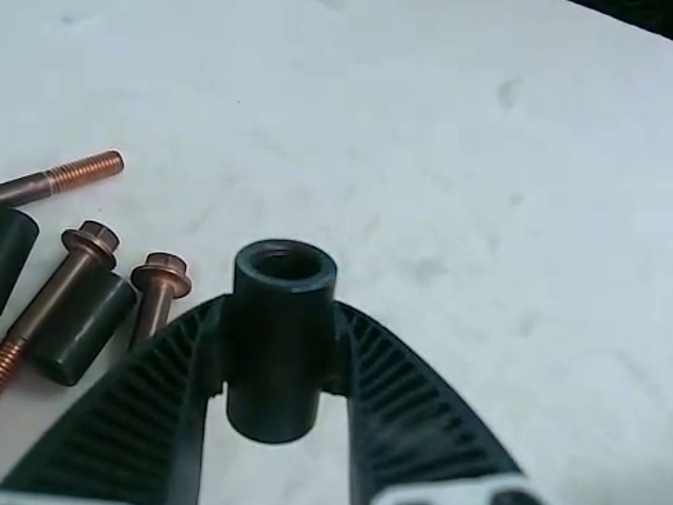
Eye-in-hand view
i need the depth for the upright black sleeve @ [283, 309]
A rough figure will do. 12 cm
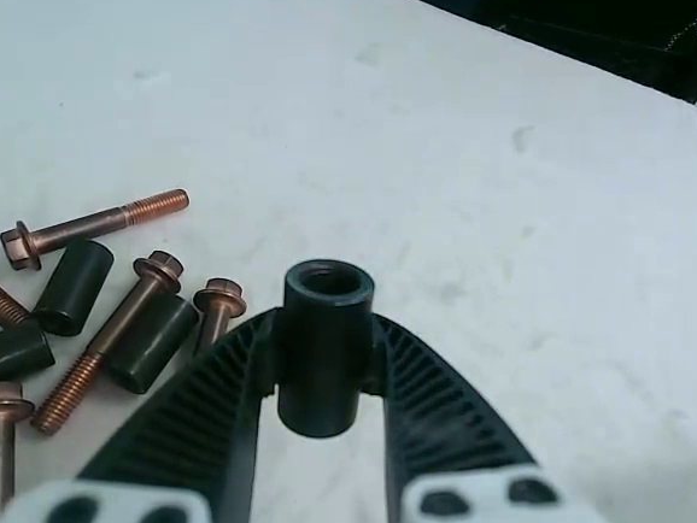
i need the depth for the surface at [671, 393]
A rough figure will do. 24 cm
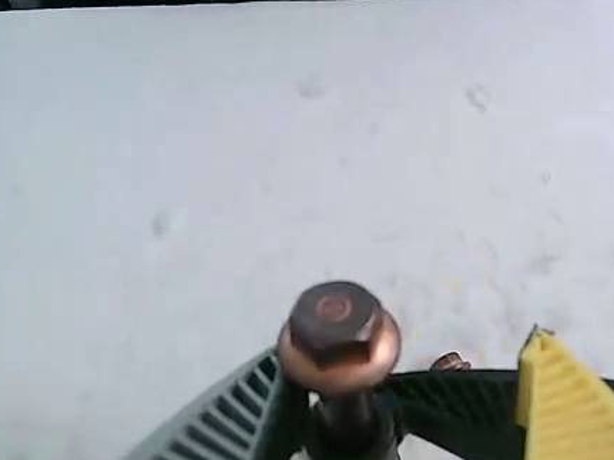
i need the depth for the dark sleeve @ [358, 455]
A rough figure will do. 13 cm
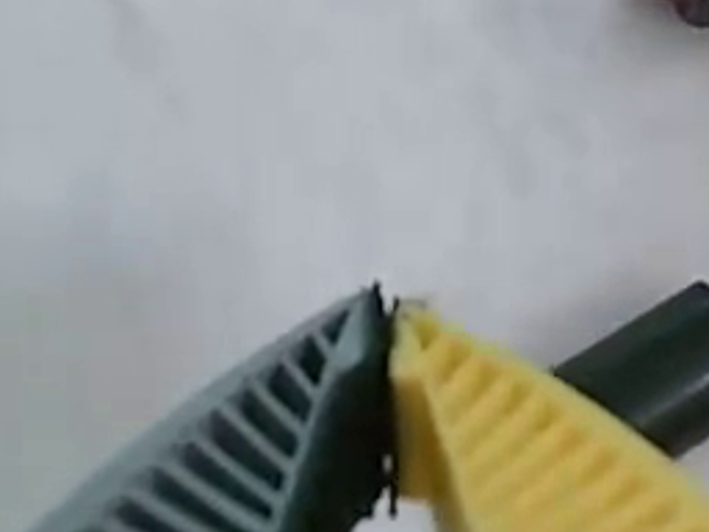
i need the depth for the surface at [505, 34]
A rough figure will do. 18 cm
